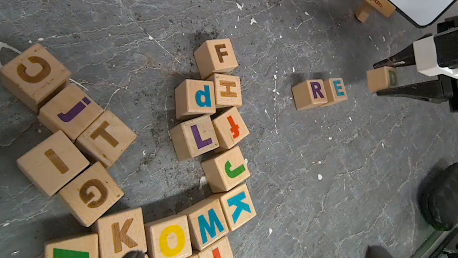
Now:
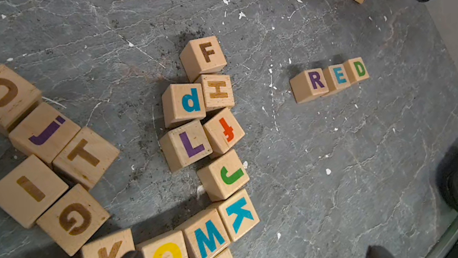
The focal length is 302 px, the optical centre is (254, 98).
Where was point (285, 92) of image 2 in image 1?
[287, 98]
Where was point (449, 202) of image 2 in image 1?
[427, 218]
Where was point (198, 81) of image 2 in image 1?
[211, 79]
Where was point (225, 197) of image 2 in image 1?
[227, 189]
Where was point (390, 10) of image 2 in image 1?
[389, 31]
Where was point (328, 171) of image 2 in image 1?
[319, 176]
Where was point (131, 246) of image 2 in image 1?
[141, 224]
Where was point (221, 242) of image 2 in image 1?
[220, 230]
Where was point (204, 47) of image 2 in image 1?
[218, 48]
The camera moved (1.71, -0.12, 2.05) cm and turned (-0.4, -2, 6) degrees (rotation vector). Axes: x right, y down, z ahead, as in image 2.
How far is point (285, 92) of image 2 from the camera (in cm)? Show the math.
In image 1: (287, 98)
Lens distortion: small
Corrected for the turn = (287, 98) rotated by (0.4, 2, -6) degrees = (297, 92)
Shift in x = 297 - 285 = 12 px
Pixels from centre = 297 - 254 = 43 px
Depth = (focal length * move right - pixels from centre * move ahead) / shift = (302 * 1.71 - 43 * 2.05) / 12 = (516.42 - 88.15) / 12 = 428.27 / 12 = 35.7 cm
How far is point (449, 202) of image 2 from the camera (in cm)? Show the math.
In image 1: (427, 218)
Lens distortion: small, but non-square pixels can throw off triangulation
Depth by eye ~ 45.1 cm
